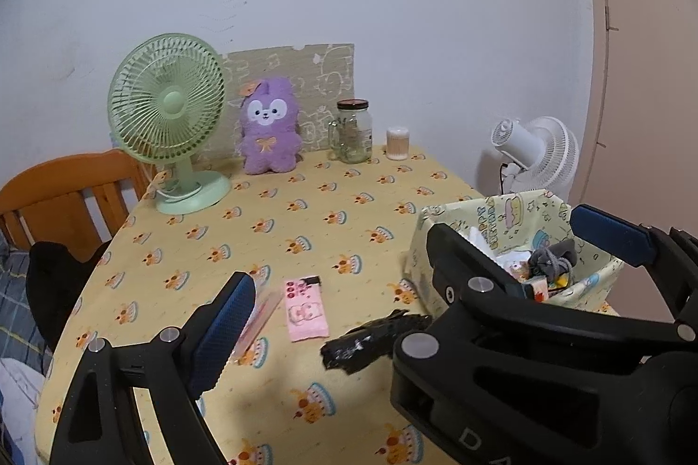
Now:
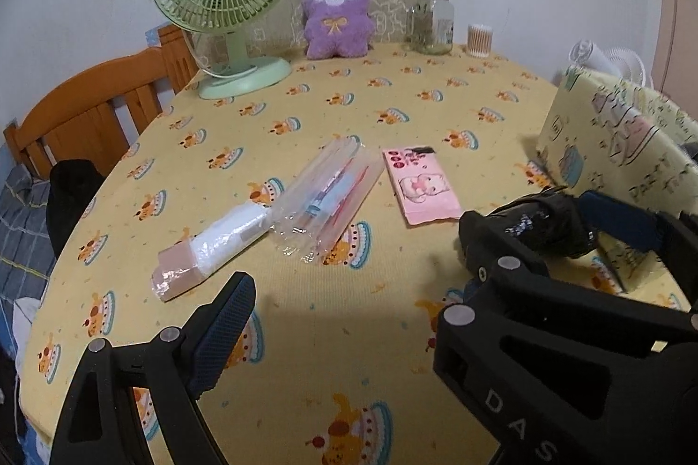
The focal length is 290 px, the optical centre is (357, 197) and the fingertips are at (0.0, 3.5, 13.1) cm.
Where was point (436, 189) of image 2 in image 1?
[313, 315]
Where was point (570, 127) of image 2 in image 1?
[421, 259]
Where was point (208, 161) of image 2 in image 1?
[165, 281]
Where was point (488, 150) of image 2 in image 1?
[368, 273]
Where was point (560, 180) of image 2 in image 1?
[420, 297]
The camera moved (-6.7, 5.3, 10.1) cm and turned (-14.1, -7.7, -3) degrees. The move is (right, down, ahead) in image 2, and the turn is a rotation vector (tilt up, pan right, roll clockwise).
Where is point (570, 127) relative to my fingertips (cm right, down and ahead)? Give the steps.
Same point in image 1: (421, 259)
Lens distortion: too large to triangulate
Depth ≈ 17.7 cm
Right of the camera ≈ 16.7 cm
Down from the camera ≈ -5.5 cm
From the fingertips = (right, down, depth) − fingertips = (16.7, -5.5, 17.7) − (0.0, 3.5, 13.1) = (16.7, -9.0, 4.6) cm
Between the fingers? no
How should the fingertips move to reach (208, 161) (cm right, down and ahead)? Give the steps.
Same point in image 1: (165, 281)
Lens distortion: too large to triangulate
Depth ≈ 26.3 cm
Right of the camera ≈ -15.0 cm
Down from the camera ≈ -3.6 cm
From the fingertips = (right, down, depth) − fingertips = (-15.0, -3.6, 26.3) − (0.0, 3.5, 13.1) = (-15.0, -7.1, 13.2) cm
Between the fingers? no
